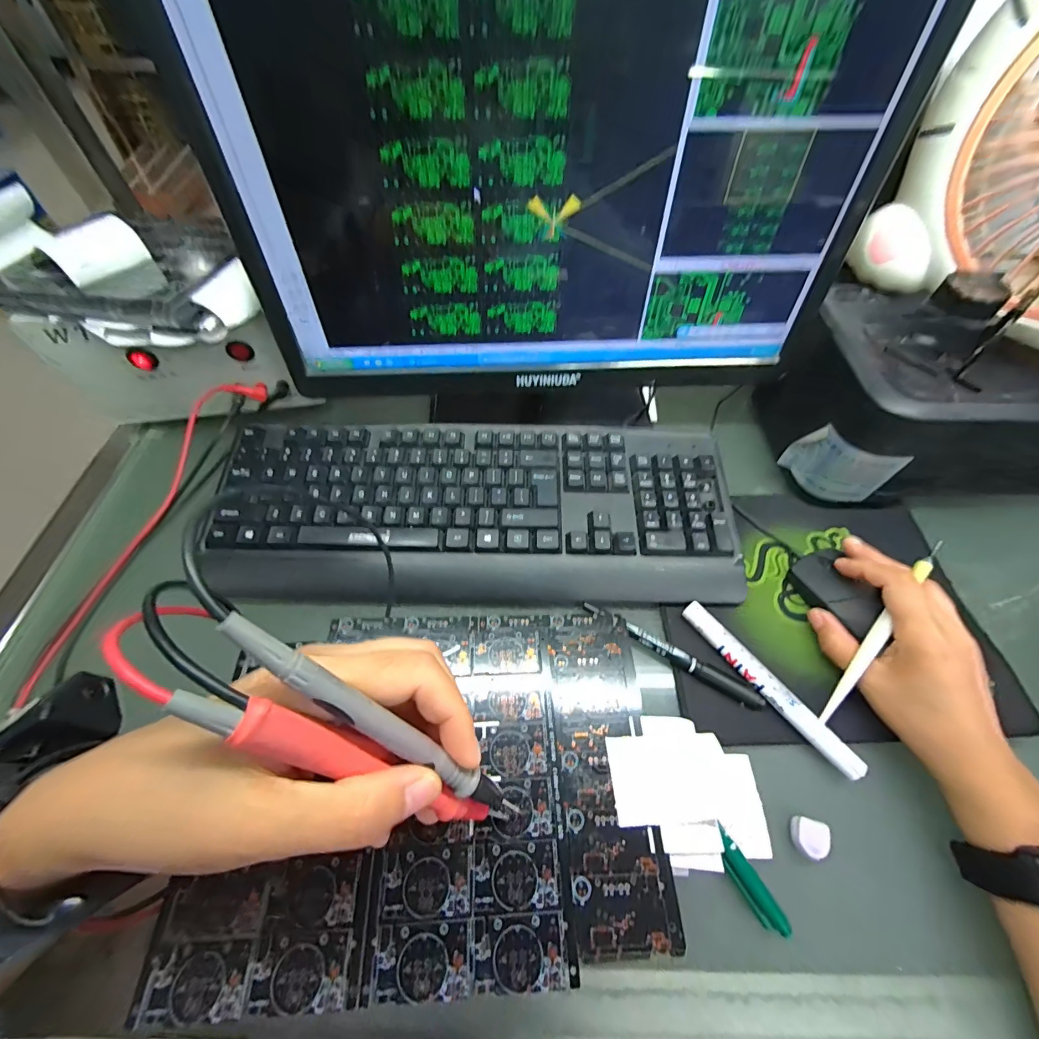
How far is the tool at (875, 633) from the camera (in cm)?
30.3
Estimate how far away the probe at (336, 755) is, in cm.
16.6
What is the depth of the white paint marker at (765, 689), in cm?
31.5
